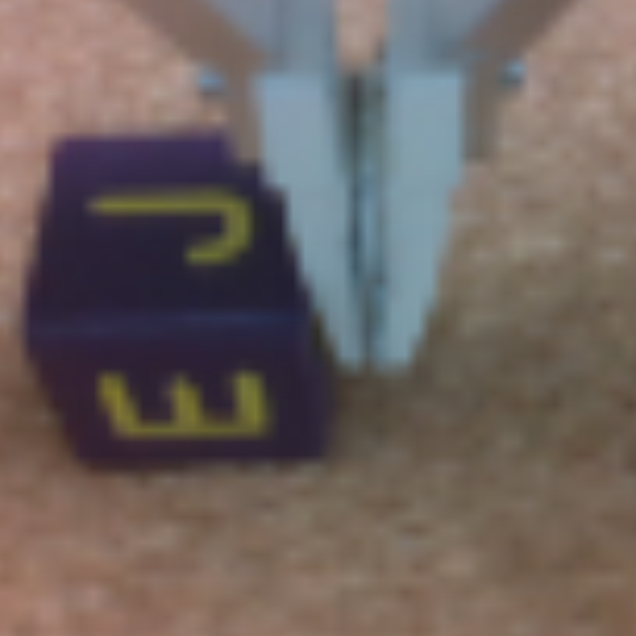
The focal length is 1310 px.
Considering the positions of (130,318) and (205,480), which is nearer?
(205,480)

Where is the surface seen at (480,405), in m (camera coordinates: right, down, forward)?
(0.023, 0.013, 0.189)

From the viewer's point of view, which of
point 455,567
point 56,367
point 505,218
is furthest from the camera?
point 56,367

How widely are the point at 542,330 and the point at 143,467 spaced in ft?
0.203

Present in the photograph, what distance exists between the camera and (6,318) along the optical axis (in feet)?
0.676

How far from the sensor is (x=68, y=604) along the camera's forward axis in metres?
0.177

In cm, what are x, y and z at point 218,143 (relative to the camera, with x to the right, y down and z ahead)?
(-1.9, -3.3, 25.2)

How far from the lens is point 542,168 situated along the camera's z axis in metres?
0.215

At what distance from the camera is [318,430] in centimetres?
18.4

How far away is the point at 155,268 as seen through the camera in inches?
9.54

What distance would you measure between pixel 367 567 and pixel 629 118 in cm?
9.3

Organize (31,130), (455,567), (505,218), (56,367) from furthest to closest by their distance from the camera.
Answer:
(56,367) > (31,130) > (505,218) > (455,567)

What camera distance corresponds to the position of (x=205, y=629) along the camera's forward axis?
17.3cm

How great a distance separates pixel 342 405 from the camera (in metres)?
0.191

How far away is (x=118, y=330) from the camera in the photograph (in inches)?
9.47

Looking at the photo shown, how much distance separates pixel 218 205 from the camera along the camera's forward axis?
0.805ft

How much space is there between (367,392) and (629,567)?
0.148 feet

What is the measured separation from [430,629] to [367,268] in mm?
79

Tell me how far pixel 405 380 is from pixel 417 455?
0.013 meters

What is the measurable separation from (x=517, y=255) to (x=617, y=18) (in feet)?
0.190

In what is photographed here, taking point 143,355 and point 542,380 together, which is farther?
point 143,355

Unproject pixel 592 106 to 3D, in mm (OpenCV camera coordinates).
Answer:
(47, -36, 222)

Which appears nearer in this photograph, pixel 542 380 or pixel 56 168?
pixel 542 380
